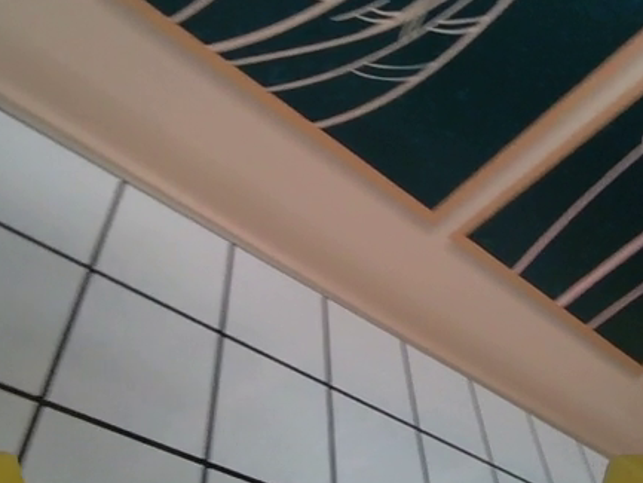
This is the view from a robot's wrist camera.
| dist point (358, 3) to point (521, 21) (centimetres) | 11.5 |
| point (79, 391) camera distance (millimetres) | 309 |
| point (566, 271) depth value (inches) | 22.4 |
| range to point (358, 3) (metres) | 0.407 |
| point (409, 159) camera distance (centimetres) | 48.5 |
